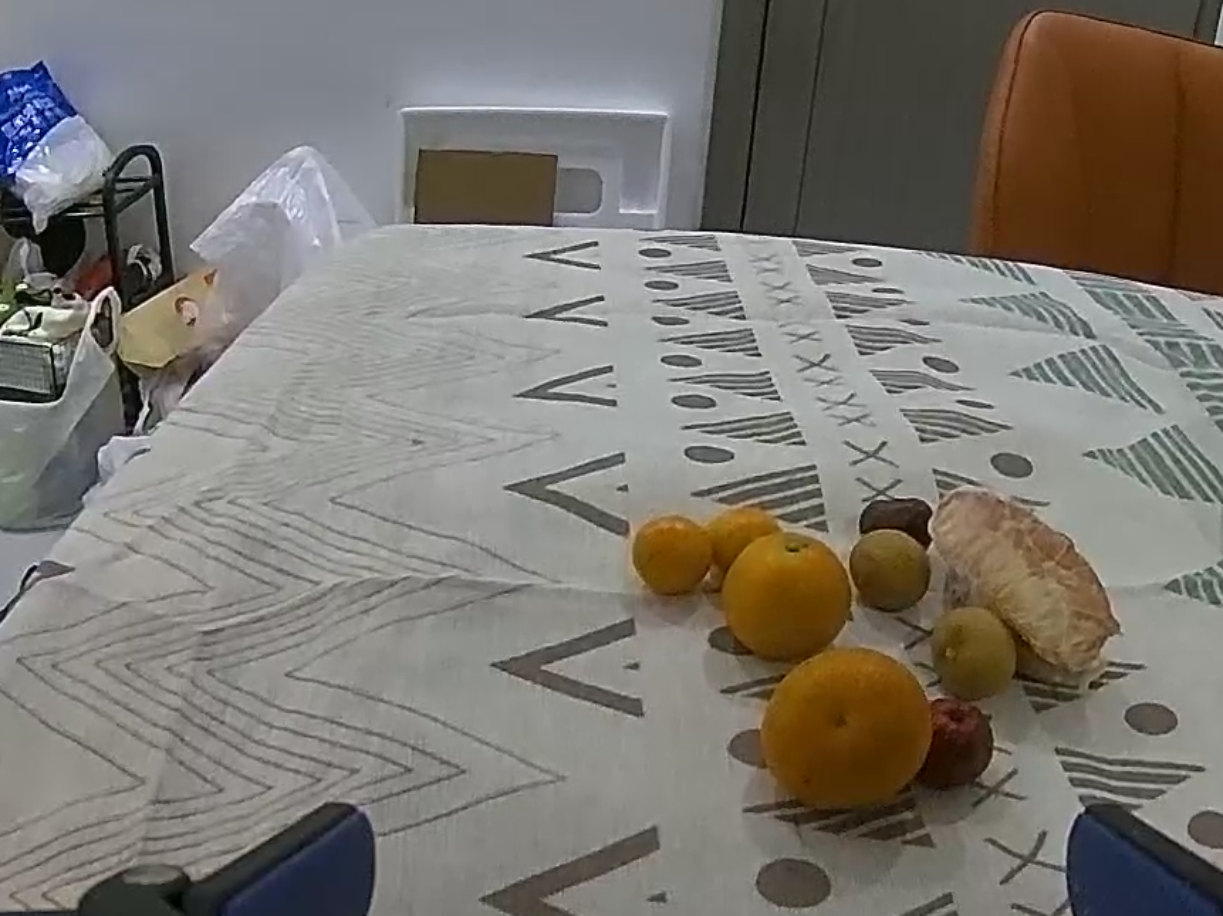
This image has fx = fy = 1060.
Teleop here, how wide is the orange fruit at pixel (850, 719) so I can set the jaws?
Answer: 1.7 in
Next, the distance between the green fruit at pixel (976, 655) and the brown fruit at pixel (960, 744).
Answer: 1.4 in
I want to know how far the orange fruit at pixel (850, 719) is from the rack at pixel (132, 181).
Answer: 72.7 in
